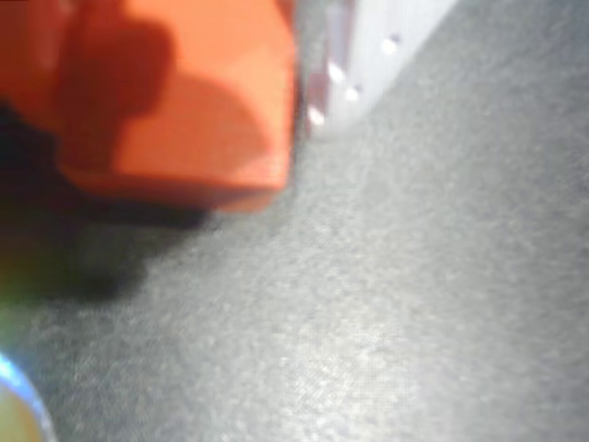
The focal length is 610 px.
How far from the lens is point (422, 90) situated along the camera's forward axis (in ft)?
0.396

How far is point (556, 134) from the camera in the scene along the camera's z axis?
0.125 m

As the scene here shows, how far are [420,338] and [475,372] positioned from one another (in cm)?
1.4

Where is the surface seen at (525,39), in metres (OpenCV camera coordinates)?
(0.045, -0.038, 0.126)

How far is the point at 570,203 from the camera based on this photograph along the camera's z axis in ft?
0.408

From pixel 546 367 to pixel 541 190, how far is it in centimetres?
3.7

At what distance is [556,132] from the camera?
12.5 cm

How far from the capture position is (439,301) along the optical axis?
11.9 cm

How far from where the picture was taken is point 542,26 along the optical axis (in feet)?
0.416

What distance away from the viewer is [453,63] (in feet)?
0.400

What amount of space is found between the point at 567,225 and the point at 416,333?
0.040m

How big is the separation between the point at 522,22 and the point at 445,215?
46 millimetres

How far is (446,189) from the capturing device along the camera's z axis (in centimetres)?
12.1

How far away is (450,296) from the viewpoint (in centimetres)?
11.9

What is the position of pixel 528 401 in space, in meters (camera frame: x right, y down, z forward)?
(0.044, 0.037, 0.120)

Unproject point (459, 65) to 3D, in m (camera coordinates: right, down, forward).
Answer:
(0.030, -0.031, 0.122)
